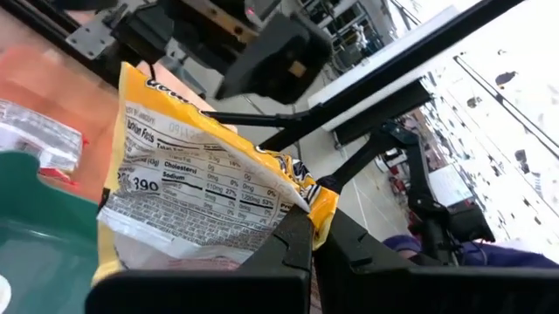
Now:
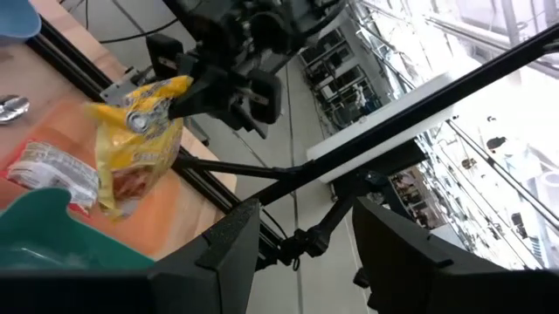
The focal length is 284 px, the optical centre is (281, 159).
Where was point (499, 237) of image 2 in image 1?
[500, 174]
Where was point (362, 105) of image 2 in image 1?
[364, 46]
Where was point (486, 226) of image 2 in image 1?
[488, 164]
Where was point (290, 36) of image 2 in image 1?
out of view
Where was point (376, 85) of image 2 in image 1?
[378, 23]
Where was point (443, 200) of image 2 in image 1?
[445, 141]
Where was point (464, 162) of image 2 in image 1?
[469, 101]
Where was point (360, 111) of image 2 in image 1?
[361, 53]
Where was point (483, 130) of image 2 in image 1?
[491, 66]
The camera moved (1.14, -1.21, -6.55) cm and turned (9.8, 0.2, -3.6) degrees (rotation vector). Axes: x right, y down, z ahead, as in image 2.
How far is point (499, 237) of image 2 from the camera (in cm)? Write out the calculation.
Same point in image 1: (500, 174)
Lens distortion: small
With the camera's turn undone = (500, 174) rotated by (-9.8, -0.2, 3.6) degrees = (502, 238)
Parallax in x = 502 - 499 = 3 px, too small to triangulate
Depth ~ 419.9 cm
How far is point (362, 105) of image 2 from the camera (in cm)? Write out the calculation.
Same point in image 1: (364, 46)
Lens distortion: small
With the camera's turn undone = (364, 46) rotated by (-9.8, -0.2, 3.6) degrees = (364, 104)
Parallax in x = 364 - 362 = 2 px, too small to triangulate
Depth ~ 532.0 cm
